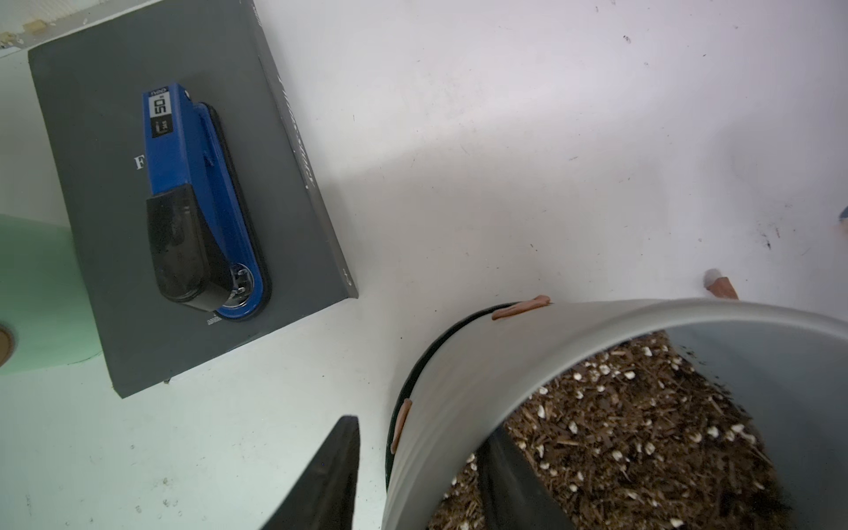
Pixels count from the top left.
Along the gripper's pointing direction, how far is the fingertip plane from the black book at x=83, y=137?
About 18.0 centimeters
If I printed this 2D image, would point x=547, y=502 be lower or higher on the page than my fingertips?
Lower
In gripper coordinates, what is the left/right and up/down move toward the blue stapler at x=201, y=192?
13.2 centimeters left / 4.1 centimeters up
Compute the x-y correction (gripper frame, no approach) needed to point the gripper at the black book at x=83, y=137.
25.6 centimeters left / 6.5 centimeters up
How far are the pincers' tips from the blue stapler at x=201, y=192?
About 18.1 centimeters
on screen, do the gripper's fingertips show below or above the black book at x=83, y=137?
Below
